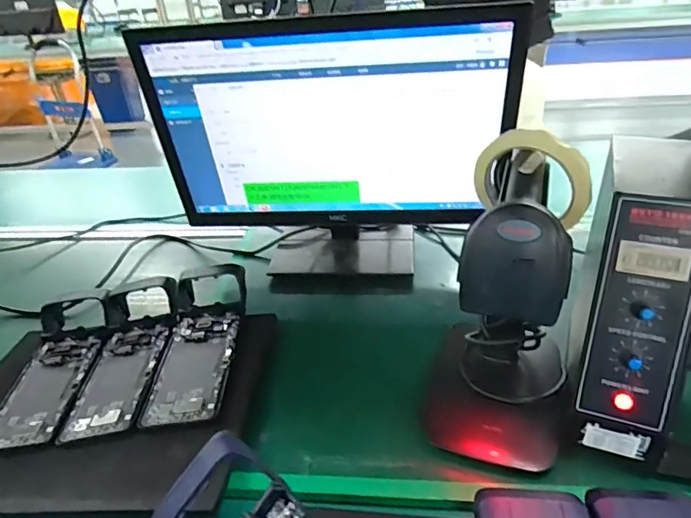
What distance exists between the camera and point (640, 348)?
380 millimetres

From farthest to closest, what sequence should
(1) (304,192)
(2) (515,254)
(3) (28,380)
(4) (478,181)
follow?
(1) (304,192)
(3) (28,380)
(4) (478,181)
(2) (515,254)

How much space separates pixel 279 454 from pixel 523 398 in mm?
235

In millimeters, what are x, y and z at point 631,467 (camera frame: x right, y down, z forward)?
(242, 176, 411)

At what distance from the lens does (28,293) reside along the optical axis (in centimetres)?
83.5

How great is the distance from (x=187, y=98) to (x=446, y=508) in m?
0.53

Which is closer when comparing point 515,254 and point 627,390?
point 515,254

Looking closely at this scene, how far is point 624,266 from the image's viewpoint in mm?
374

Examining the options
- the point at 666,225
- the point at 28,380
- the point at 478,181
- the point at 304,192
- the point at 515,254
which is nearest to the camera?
the point at 515,254

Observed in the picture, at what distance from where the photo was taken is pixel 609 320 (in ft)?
1.27

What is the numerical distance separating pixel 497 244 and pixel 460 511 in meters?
0.23

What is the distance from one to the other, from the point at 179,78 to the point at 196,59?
0.03 metres

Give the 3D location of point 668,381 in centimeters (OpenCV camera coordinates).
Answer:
(24.9, 9.5, 37.6)

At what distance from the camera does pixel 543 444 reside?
0.43 metres

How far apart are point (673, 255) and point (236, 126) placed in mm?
482

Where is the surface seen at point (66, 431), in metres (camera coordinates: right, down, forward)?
(-0.273, 0.169, 0.478)

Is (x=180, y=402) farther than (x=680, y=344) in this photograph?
Yes

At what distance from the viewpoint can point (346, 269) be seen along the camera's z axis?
748 millimetres

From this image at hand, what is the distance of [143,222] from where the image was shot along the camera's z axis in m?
0.97

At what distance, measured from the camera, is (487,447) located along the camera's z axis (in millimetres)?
431

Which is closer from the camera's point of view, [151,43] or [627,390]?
[627,390]

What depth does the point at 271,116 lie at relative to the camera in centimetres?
62.2

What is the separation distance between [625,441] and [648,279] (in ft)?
0.45
